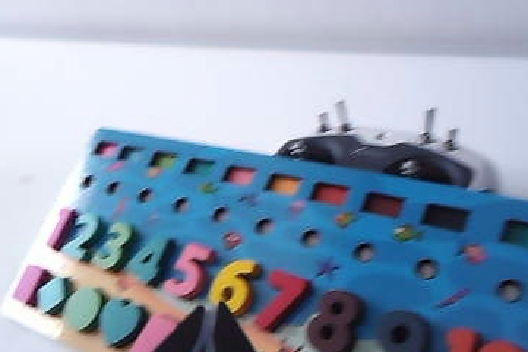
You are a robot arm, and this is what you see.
To center the gripper on the puzzle board seen at (486, 343), go left or right?
=> right
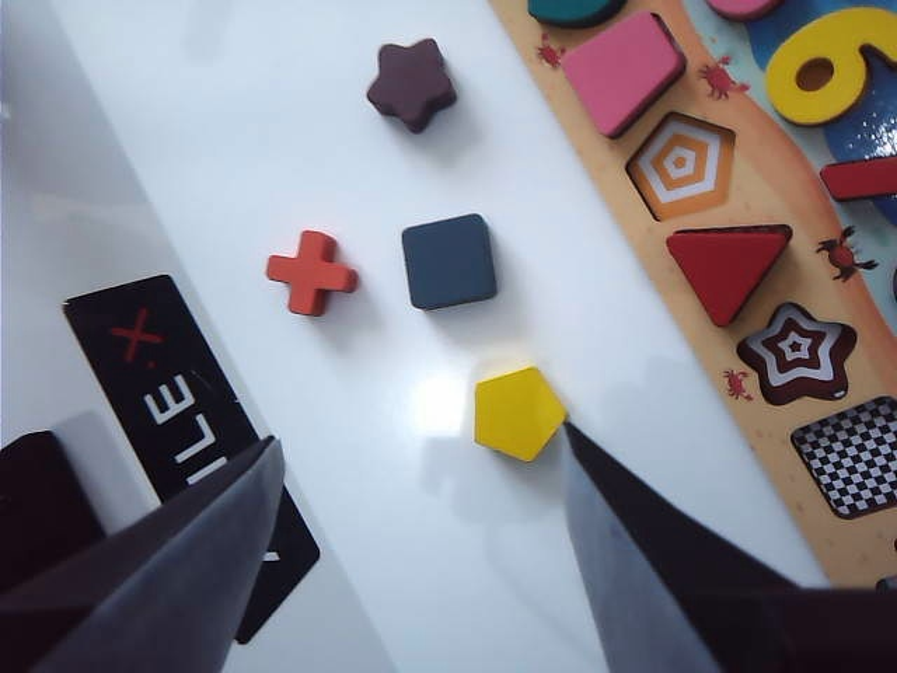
To center the gripper on the puzzle board seen at (774, 188), go left or right?
=> right
